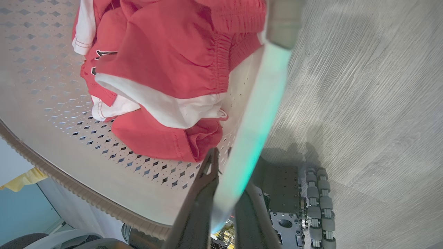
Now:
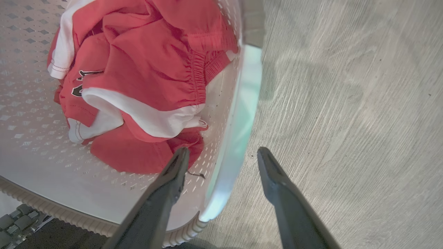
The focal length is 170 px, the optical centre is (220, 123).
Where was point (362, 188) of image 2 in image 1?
[400, 88]
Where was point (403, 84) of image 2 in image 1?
out of view
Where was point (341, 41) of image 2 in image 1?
out of view
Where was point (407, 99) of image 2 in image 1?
out of view
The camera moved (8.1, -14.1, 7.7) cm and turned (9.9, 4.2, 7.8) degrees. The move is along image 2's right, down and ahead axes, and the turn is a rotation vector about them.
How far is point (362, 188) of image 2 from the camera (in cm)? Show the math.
Same point in image 1: (400, 88)
Lens distortion: too large to triangulate
Depth ≈ 22.9 cm
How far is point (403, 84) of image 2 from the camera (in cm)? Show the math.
Same point in image 1: out of view, so can't triangulate
Depth ≈ 18.1 cm
